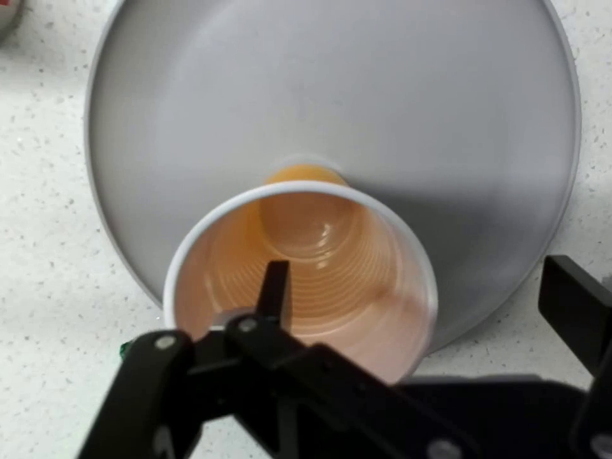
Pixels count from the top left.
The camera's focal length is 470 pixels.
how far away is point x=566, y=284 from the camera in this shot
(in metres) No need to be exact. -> around 0.14 m
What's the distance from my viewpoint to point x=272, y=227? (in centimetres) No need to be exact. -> around 27 cm
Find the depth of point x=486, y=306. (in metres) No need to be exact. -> around 0.28 m
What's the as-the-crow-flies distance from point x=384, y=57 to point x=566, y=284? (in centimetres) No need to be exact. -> around 16 cm
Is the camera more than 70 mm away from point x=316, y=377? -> yes
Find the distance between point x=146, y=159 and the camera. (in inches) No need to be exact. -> around 10 in
